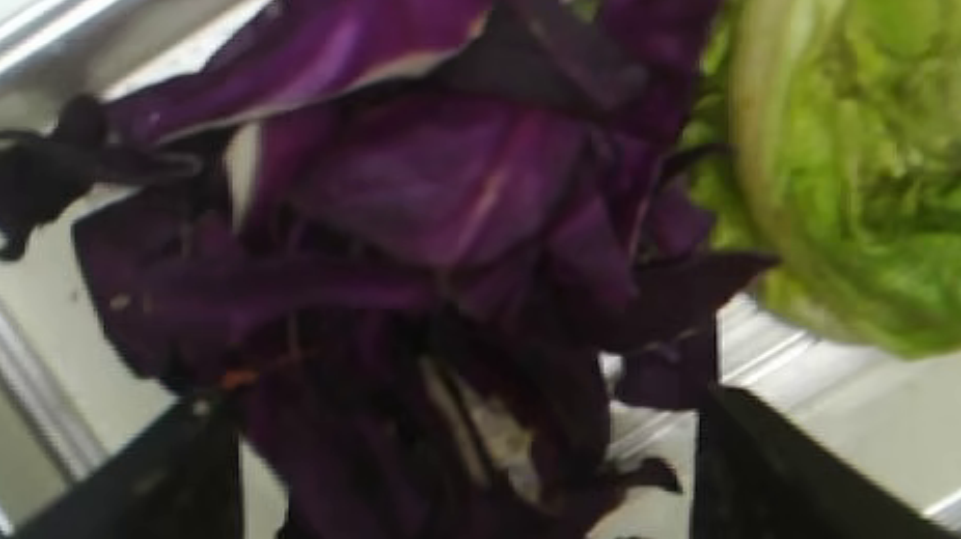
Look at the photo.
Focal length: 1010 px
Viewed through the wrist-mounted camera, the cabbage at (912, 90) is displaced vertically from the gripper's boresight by 1.1 inches up.
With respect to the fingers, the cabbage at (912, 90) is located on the right.
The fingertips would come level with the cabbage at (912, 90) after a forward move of 2.6 inches.
